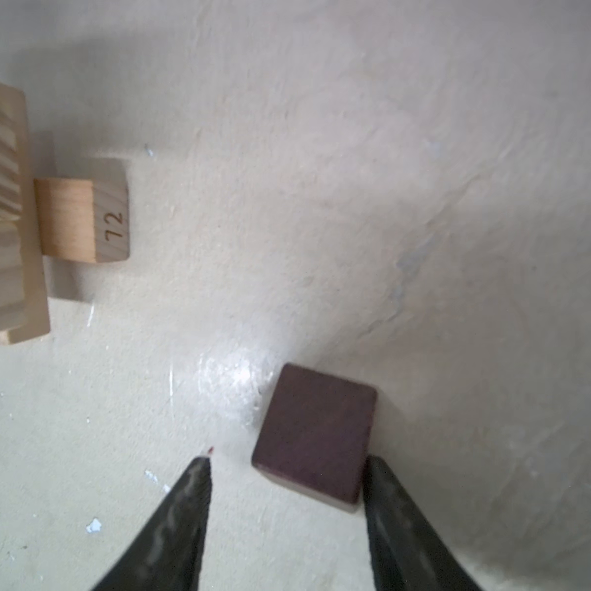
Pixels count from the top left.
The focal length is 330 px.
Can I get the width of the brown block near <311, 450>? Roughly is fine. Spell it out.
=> One inch.
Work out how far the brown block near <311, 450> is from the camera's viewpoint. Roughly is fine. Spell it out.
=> Four inches.
